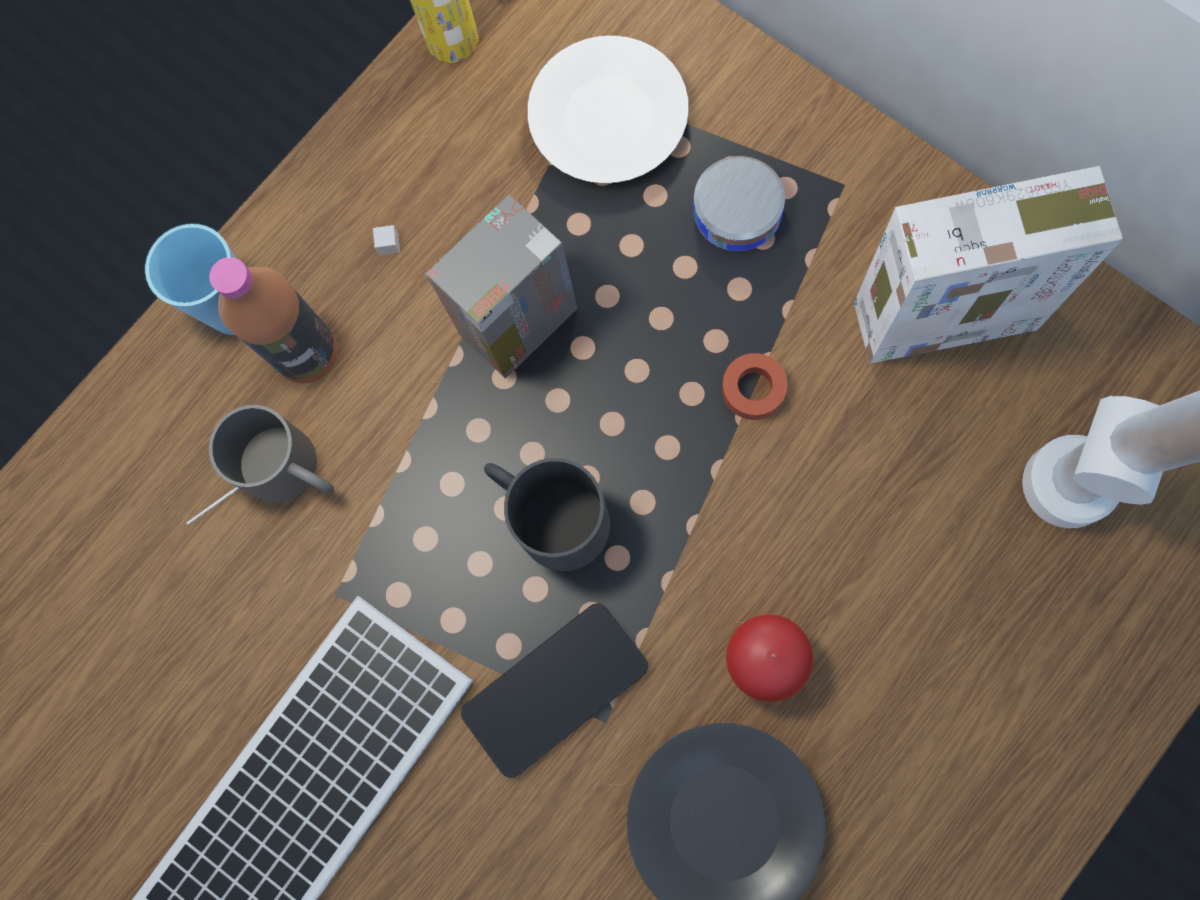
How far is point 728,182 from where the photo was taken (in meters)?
1.108

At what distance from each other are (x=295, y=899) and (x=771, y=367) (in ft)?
2.055

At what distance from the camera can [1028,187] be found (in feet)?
2.946

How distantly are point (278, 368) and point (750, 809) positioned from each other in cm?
57.7

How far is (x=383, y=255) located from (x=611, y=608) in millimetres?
410

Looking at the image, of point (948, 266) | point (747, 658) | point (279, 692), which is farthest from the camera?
point (279, 692)

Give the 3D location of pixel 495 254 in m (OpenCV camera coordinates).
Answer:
(-0.086, -0.161, 0.970)

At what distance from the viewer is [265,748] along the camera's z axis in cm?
103.7

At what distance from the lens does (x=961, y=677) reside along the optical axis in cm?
103.1

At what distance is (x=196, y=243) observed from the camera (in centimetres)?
107.2

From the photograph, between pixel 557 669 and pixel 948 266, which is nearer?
pixel 948 266

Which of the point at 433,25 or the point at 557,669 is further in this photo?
the point at 433,25

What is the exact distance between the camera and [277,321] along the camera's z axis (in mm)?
987

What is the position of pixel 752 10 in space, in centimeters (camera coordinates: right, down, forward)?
(17.6, -50.6, 135.8)

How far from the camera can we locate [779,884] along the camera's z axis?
0.991m

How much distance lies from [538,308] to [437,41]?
313 millimetres

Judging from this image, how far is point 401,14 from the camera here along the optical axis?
221.6 cm
